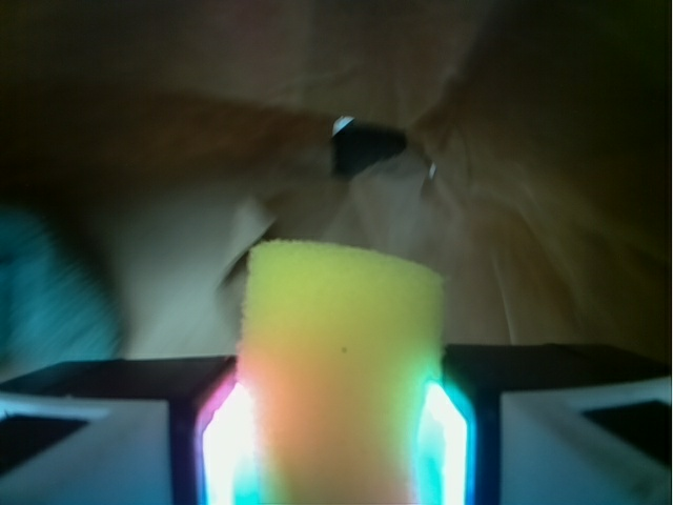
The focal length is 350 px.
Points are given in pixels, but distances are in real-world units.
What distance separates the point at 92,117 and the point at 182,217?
0.144ft

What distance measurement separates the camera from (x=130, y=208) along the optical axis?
12.5 cm

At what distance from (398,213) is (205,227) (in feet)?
0.236

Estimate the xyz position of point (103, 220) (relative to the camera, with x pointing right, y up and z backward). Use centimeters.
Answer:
(-7.9, 1.3, -12.3)

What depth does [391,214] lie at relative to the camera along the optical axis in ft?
0.417

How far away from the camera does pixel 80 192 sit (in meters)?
0.117

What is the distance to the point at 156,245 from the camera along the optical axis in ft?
0.419

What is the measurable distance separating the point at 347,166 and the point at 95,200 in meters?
0.093

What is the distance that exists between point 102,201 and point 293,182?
7.0 cm

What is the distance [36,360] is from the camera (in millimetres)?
101

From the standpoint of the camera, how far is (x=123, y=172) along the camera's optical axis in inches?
4.67

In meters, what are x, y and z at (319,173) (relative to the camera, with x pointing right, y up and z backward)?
(0.000, 0.033, -0.136)

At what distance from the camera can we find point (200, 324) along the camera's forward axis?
0.125m

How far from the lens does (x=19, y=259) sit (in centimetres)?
9.6

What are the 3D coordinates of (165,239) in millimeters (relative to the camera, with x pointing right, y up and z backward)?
(-58, 7, -128)

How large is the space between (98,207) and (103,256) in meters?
0.018

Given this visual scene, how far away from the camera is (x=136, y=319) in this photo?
0.402 ft
